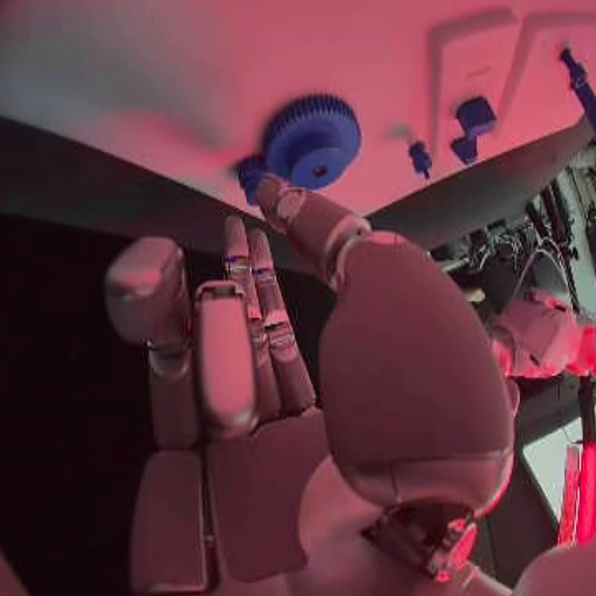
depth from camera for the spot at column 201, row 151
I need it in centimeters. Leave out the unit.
11.2
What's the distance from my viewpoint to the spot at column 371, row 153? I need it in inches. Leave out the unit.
5.9
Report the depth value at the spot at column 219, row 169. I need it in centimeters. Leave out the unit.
13.1
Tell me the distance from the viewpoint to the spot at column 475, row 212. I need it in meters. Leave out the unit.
0.355
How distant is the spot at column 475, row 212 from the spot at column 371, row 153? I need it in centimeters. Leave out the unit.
37.7
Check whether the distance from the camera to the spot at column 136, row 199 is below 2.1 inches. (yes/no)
no
